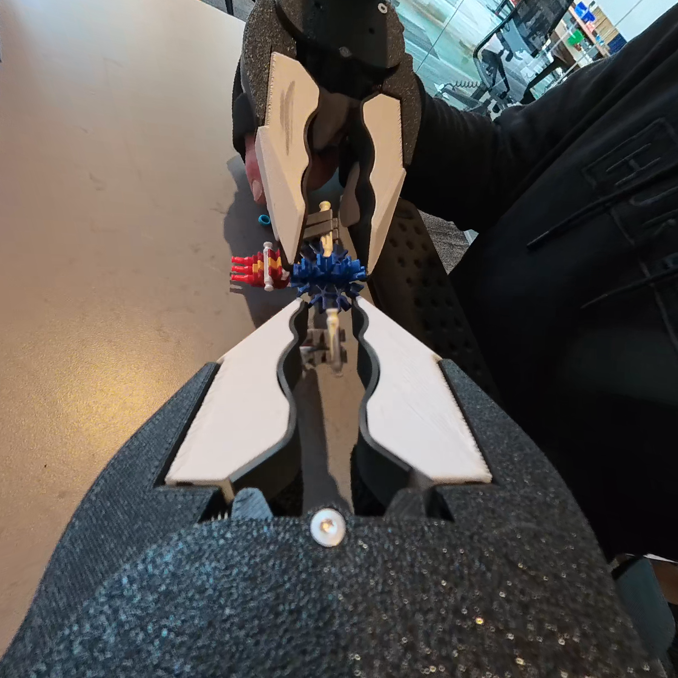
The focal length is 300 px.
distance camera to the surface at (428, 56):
2775 millimetres
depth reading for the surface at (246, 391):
84 millimetres
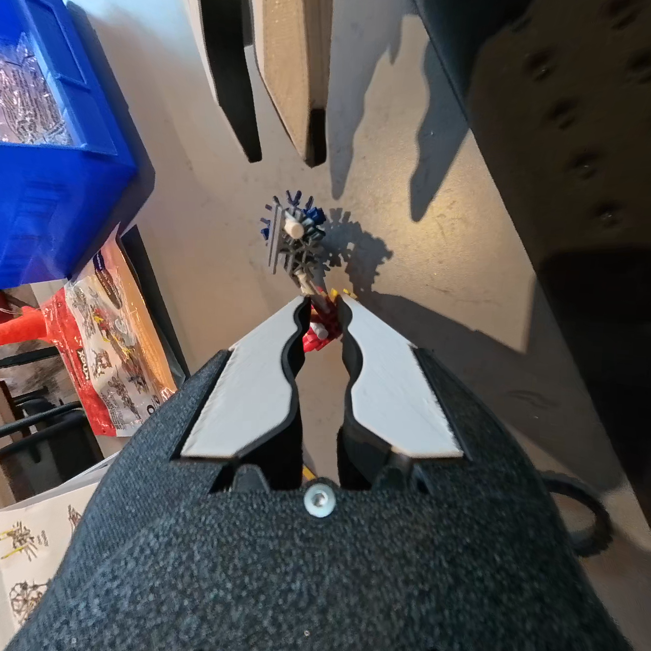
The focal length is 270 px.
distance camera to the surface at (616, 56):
99 millimetres
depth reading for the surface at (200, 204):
245 millimetres
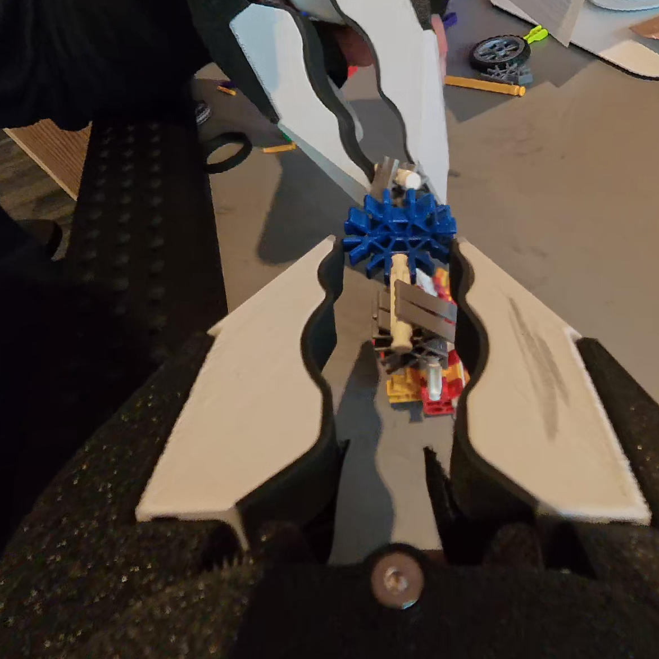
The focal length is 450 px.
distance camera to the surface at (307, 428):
77 millimetres
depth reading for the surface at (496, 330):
92 millimetres
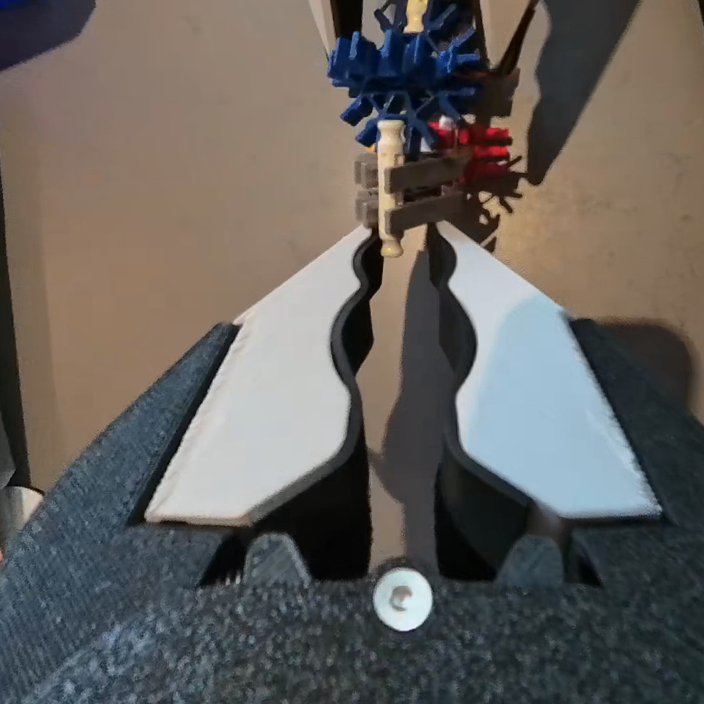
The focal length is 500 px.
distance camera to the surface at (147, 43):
213 millimetres
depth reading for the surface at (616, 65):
155 millimetres
